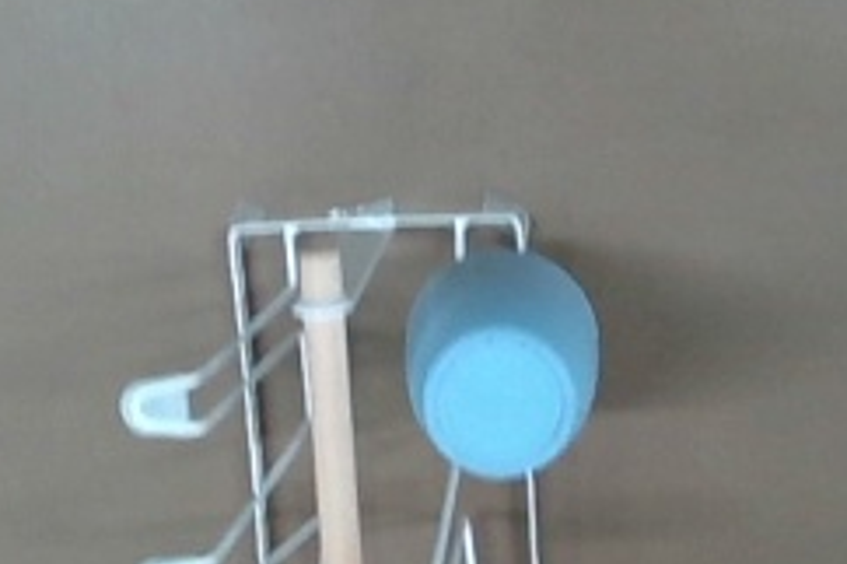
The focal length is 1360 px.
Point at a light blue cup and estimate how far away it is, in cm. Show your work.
Pixel: (502, 334)
Opposite edges: (407, 364), (596, 364)
Size in the image = 596 - 407 = 189 px
Real size: about 6.6 cm
Distance = focal length * real size / size in the image = 1360 * 6.6 / 189 = 47.5 cm
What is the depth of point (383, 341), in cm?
62.6
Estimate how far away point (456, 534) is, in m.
0.637
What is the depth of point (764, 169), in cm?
60.1
